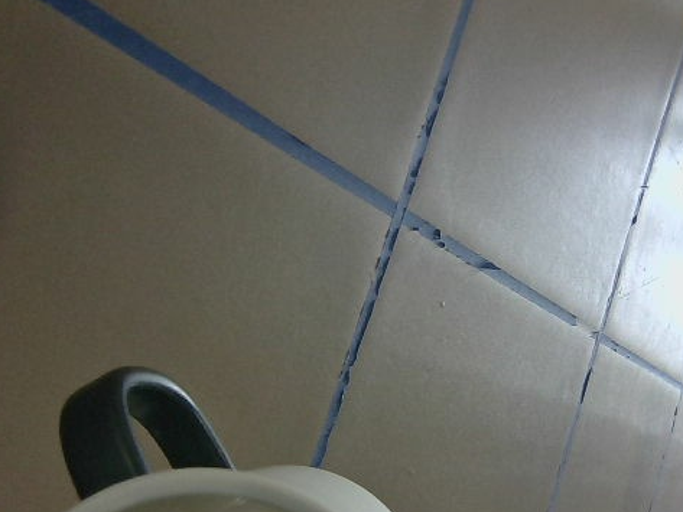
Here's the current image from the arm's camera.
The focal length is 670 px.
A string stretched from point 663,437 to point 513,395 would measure 52 centimetres.
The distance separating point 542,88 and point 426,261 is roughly 19 centimetres.
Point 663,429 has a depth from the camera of 96 centimetres.
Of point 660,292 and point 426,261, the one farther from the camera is point 660,292.
